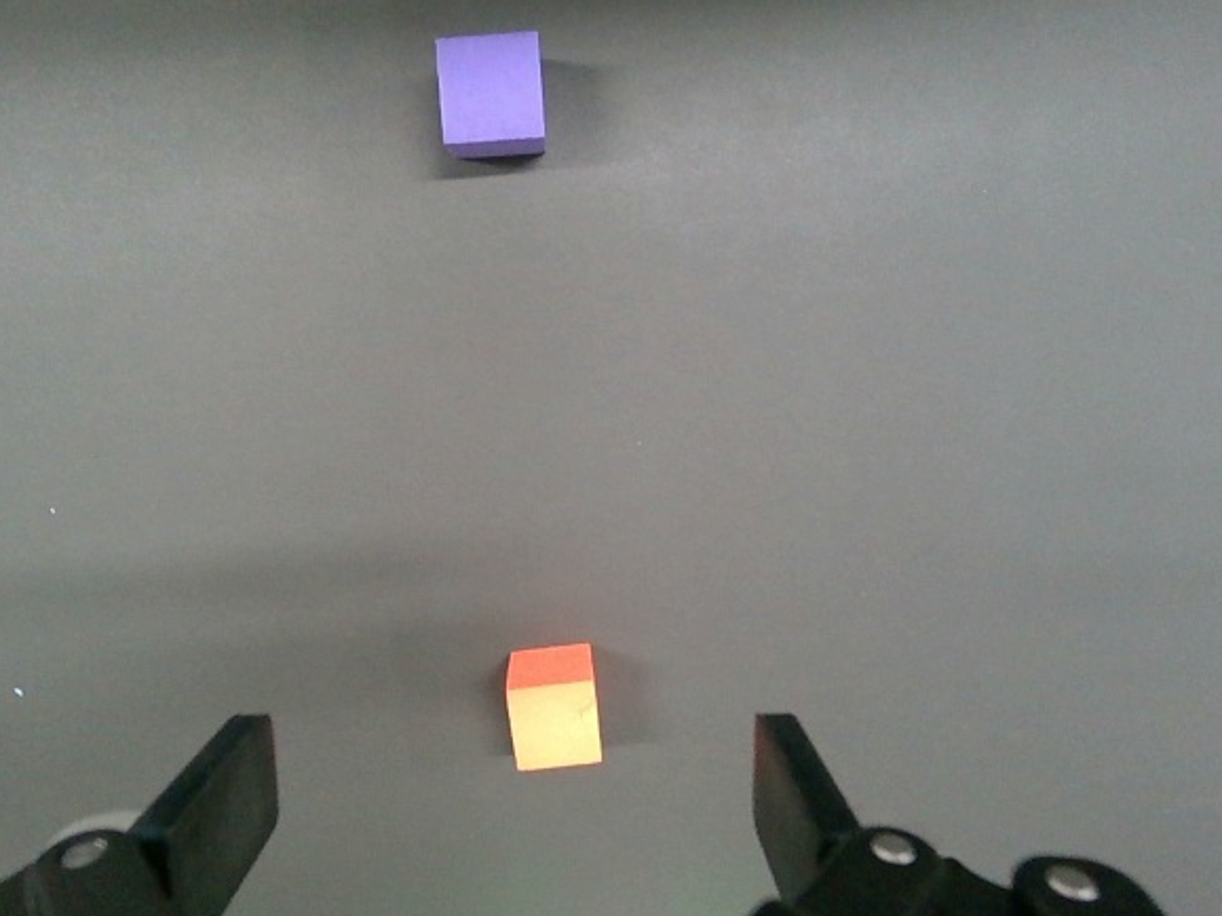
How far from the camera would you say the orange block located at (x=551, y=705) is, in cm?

56.2 cm.

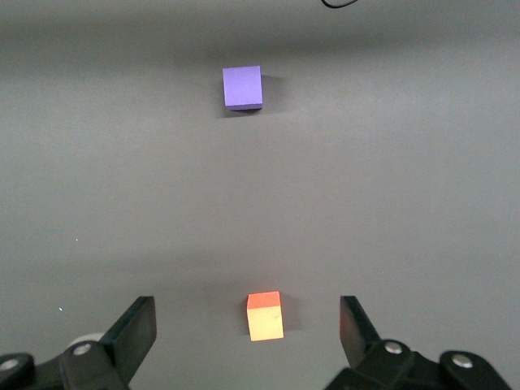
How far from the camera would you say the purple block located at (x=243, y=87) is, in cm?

51.1 cm.

